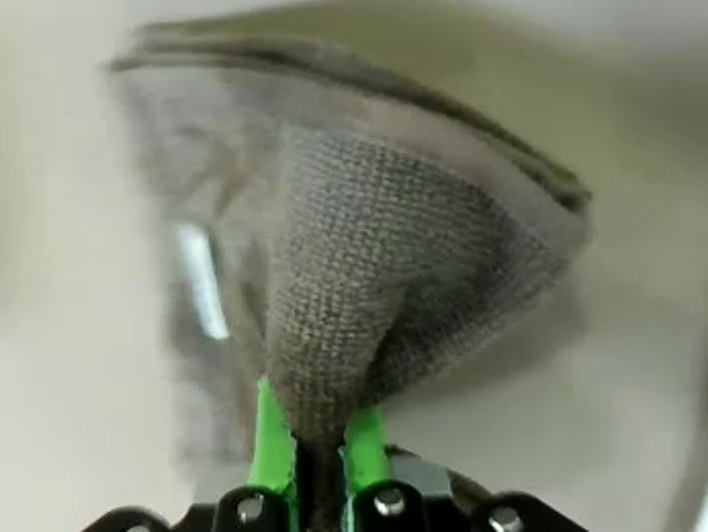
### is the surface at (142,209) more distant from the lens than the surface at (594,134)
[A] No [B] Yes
B

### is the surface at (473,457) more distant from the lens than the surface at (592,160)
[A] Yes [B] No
A

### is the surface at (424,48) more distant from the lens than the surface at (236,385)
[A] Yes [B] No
B

